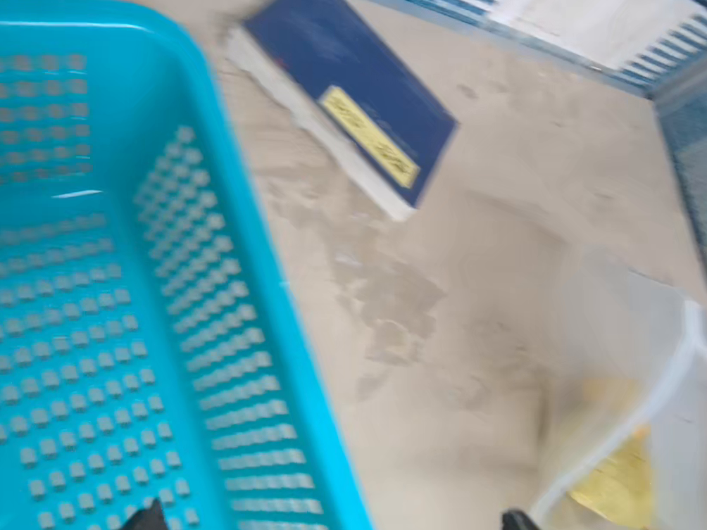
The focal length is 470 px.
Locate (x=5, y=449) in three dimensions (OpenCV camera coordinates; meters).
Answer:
(-0.170, 0.084, 0.222)

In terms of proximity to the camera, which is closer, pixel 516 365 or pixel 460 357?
pixel 460 357

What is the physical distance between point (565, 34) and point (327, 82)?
38.8 centimetres

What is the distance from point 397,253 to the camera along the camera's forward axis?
0.383 metres

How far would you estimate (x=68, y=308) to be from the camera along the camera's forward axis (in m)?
0.253

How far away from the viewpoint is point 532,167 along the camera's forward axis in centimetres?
51.0

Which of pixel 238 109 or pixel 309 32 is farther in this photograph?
pixel 309 32

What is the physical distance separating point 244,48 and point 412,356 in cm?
24.7

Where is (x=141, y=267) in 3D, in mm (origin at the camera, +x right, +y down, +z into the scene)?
(-127, 1, 275)

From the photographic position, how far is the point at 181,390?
26.7 cm

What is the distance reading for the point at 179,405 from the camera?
0.873ft

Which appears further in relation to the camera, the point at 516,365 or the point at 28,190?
the point at 516,365

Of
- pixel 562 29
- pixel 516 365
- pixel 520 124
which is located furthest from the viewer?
pixel 562 29

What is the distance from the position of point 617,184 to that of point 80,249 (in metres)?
0.580

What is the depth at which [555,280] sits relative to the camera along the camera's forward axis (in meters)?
0.476

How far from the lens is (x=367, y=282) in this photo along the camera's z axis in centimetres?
36.1

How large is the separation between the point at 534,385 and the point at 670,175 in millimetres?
423

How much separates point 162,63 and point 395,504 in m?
0.286

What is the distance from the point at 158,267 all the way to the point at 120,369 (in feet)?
0.188

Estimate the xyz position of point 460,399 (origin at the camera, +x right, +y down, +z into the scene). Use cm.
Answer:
(8.2, 9.9, 37.6)

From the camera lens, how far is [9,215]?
249mm

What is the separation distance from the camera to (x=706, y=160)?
2.288 ft

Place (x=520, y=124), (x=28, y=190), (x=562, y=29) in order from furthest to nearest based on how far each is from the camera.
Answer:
(x=562, y=29), (x=520, y=124), (x=28, y=190)
